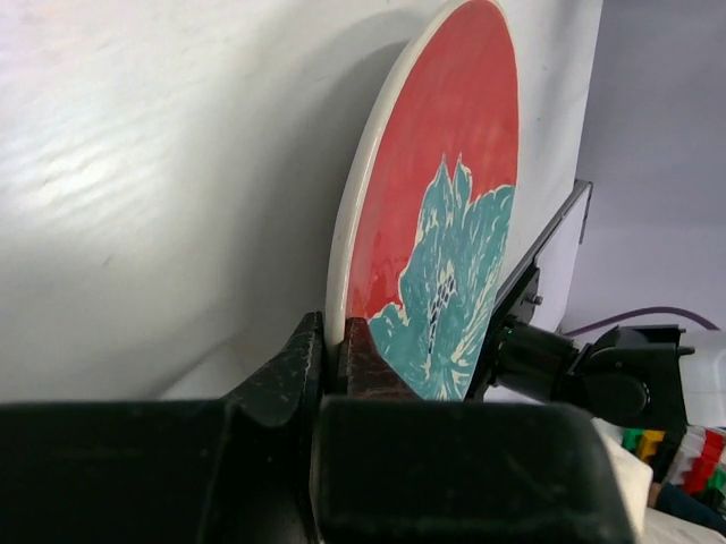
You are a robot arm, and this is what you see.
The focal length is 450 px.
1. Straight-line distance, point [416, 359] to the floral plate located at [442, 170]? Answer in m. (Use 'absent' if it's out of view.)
Around 0.093 m, point to point.
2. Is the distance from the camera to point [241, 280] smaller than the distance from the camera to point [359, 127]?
yes
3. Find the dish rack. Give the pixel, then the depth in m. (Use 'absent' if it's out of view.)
absent
